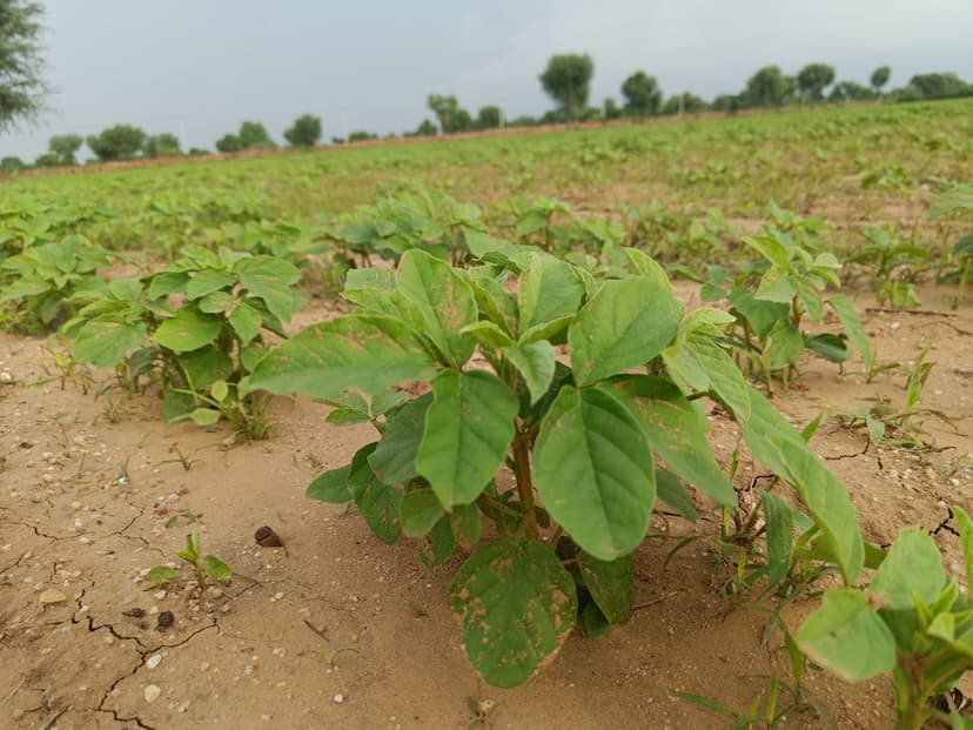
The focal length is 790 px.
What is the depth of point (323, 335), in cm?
36.1
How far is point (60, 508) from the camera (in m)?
0.610
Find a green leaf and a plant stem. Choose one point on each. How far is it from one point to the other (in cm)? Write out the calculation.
Green leaf: at (806, 482), depth ≈ 35.4 cm
Plant stem: at (525, 483), depth ≈ 43.3 cm
Gap across the image ≈ 12.2 cm
Depth gap = 43.3 - 35.4 = 7.9 cm
Distance = sqrt(gap across the image^2 + depth gap^2) = sqrt(12.2^2 + 7.9^2) = 14.5 cm
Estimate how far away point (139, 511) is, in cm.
60.4
